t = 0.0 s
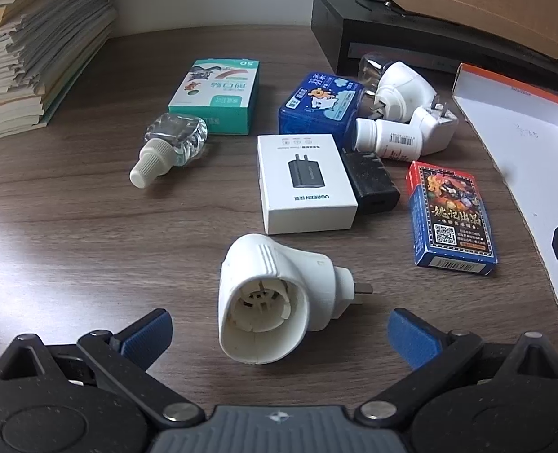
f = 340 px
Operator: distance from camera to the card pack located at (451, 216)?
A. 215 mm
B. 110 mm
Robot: A.
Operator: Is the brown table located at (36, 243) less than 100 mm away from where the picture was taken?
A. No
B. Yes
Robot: A.
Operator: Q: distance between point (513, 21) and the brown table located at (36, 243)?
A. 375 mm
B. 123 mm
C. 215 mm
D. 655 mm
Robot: D.
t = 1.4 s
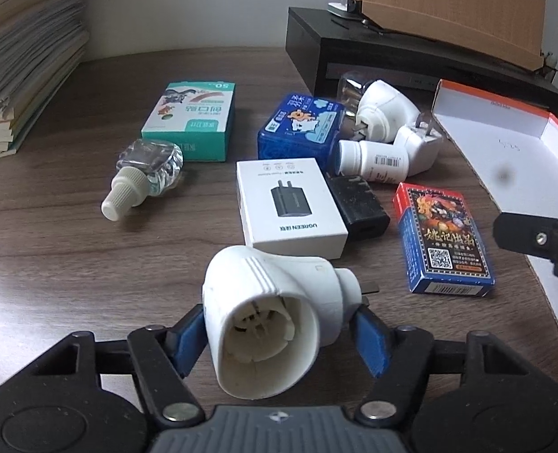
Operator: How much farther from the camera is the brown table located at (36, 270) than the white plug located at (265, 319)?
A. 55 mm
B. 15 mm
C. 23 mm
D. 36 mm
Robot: A.
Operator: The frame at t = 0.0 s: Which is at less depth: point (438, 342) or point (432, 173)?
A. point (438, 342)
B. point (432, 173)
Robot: A.
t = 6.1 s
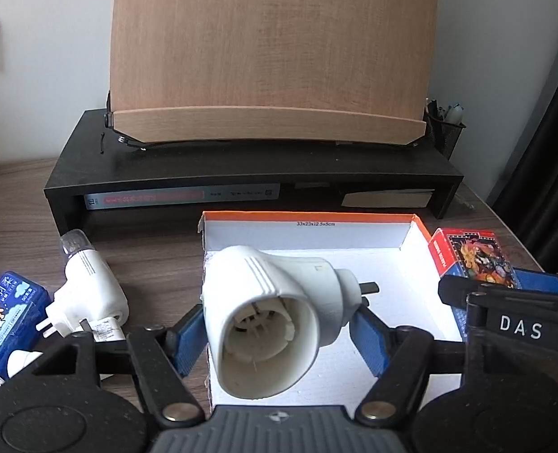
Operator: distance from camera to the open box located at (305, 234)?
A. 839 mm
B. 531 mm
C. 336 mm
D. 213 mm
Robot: C.
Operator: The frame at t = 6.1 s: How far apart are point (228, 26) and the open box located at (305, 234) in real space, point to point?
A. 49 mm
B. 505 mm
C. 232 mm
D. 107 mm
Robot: C.
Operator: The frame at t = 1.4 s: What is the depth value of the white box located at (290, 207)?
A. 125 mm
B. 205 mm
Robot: B.
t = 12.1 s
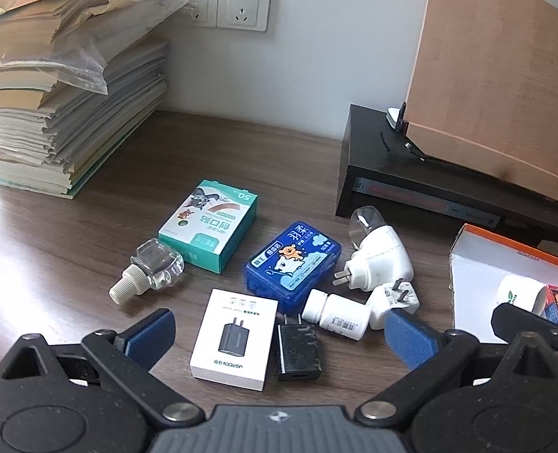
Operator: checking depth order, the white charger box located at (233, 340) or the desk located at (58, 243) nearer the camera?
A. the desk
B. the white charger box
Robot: B.
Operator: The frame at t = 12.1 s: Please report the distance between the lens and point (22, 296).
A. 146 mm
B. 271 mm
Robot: B.
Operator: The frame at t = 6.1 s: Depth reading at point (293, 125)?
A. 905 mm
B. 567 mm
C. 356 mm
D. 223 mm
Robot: C.
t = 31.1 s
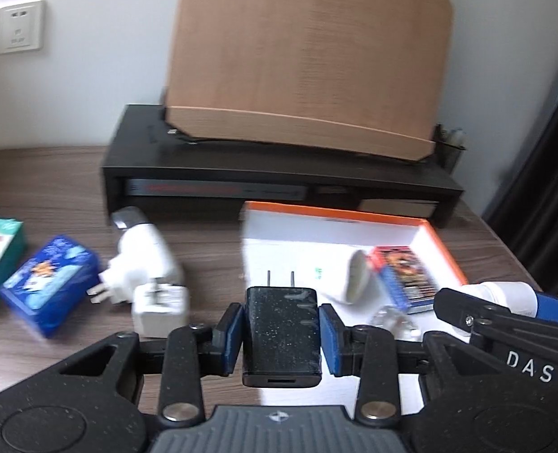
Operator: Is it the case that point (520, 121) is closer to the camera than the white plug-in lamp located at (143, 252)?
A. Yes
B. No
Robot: B.
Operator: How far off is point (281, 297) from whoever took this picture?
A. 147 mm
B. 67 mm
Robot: A.
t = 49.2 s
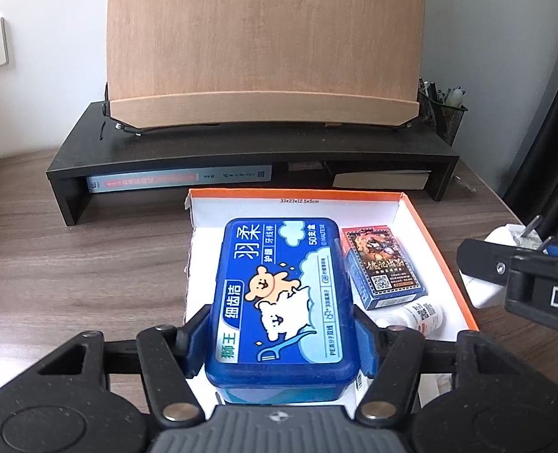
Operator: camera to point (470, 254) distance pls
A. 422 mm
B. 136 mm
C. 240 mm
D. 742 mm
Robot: B.
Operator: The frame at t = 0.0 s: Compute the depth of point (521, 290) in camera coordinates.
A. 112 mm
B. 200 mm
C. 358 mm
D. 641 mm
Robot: B.
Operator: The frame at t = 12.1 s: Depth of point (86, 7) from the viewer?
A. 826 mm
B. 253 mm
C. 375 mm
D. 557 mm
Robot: B.
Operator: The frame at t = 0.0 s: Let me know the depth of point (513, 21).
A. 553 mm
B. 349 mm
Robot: B.
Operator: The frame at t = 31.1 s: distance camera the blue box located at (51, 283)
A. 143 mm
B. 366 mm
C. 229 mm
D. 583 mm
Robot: C.
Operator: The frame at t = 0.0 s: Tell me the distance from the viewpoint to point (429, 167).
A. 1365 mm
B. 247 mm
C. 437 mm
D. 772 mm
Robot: B.
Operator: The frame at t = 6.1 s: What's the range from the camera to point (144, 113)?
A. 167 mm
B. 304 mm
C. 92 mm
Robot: B.
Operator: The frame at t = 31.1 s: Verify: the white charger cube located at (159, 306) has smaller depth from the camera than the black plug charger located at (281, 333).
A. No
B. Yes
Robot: A.
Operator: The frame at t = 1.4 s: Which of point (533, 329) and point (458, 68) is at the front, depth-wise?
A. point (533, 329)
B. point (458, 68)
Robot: A.
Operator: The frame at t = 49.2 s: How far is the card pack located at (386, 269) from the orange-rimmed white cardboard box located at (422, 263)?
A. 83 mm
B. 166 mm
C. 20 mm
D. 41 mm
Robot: D.
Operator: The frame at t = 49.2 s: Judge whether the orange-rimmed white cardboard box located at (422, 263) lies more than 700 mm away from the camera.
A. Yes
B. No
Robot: B.
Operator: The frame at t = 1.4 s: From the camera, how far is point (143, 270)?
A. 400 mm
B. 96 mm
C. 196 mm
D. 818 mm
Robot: C.
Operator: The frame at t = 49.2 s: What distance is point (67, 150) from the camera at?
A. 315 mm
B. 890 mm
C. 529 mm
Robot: A.
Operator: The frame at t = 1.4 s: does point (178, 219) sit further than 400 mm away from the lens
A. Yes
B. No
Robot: B.
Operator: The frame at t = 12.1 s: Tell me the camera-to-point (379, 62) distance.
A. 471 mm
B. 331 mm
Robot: A.
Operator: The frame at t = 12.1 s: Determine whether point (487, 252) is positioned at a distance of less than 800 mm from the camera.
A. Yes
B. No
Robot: A.
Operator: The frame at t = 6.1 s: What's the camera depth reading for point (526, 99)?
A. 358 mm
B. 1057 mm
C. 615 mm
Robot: C.
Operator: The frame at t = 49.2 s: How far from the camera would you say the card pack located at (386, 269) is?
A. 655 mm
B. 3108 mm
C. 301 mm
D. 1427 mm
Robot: C.
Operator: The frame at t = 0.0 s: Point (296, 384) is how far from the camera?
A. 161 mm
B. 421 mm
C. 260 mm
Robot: A.
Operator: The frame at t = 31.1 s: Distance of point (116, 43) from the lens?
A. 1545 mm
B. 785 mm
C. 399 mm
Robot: C.
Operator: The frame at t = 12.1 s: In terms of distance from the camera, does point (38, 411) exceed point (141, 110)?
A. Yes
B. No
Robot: B.
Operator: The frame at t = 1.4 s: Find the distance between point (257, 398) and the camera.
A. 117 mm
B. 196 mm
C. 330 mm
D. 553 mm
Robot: A.
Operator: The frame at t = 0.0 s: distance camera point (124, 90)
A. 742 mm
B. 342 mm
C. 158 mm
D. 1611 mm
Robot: B.
